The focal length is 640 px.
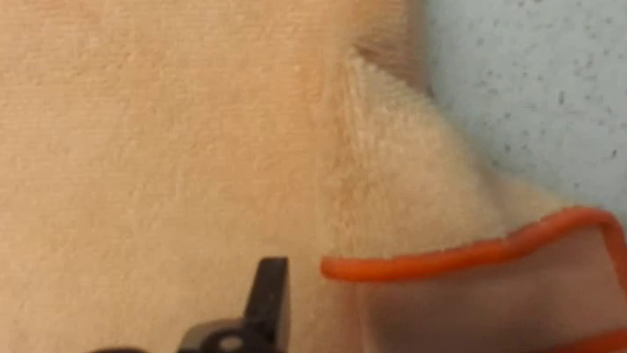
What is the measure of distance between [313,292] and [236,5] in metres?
0.091

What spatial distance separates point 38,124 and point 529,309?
0.157 metres

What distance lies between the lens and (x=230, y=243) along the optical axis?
202mm

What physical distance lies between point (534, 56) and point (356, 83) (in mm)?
56

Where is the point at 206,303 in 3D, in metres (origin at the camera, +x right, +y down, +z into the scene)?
(-0.034, 0.040, 0.204)

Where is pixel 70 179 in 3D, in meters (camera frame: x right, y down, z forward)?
(-0.074, 0.001, 0.199)

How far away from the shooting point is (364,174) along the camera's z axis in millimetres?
187

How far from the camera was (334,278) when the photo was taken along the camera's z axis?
0.631 ft

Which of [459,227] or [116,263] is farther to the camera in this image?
[116,263]

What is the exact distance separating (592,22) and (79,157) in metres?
0.161

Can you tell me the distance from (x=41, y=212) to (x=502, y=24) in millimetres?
152

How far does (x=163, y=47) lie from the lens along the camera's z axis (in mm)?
194

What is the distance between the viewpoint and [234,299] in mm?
204

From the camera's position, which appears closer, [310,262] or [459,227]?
[459,227]

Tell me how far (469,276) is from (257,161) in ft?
0.238

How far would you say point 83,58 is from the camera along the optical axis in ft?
0.637

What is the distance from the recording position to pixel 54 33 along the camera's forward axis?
0.634 feet

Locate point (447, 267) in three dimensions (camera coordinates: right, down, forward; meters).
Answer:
(0.038, 0.026, 0.180)

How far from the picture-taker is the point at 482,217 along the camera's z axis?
183mm

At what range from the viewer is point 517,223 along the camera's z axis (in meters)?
0.189

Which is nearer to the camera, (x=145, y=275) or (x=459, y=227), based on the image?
(x=459, y=227)
